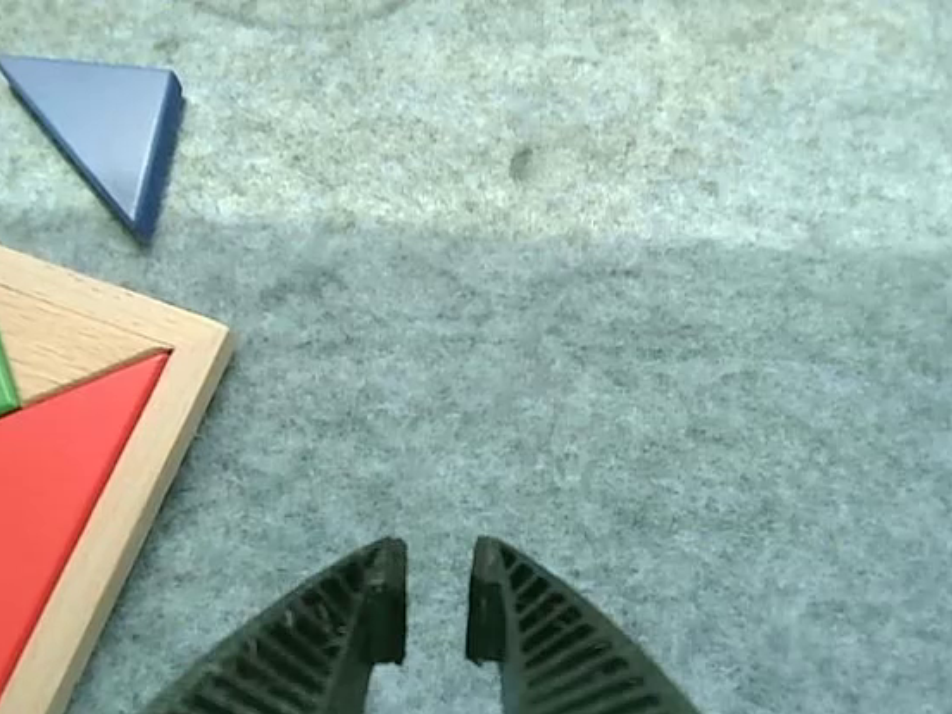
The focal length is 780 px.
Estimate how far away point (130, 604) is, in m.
0.168
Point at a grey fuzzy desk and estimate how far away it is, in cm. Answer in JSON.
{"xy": [711, 347], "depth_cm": 19.1}
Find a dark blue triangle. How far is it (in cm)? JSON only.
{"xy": [100, 114], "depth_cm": 19.4}
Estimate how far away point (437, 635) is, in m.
0.167
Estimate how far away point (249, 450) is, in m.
0.179
